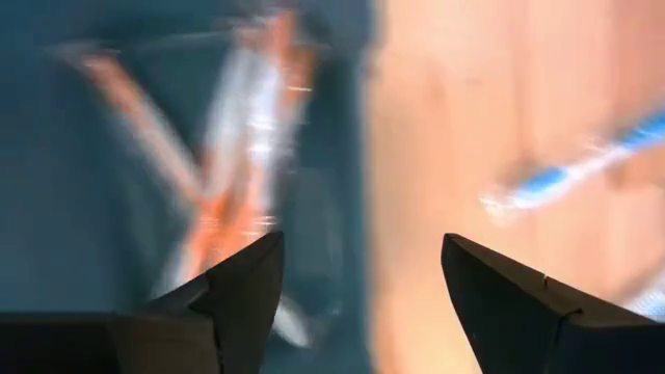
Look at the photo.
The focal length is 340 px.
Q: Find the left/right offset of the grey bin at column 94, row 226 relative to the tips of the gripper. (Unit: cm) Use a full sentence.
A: The side-to-side move that centers the gripper on the grey bin at column 94, row 226 is 12.8 cm to the left.
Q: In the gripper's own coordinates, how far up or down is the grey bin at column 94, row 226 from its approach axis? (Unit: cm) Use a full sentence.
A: The up/down move of the end effector in its own frame that lines it up with the grey bin at column 94, row 226 is 2.0 cm down.
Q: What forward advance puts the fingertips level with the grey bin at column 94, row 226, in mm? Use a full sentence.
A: Moving straight along its axis, the tool tip reaches the level of the grey bin at column 94, row 226 after 52 mm.
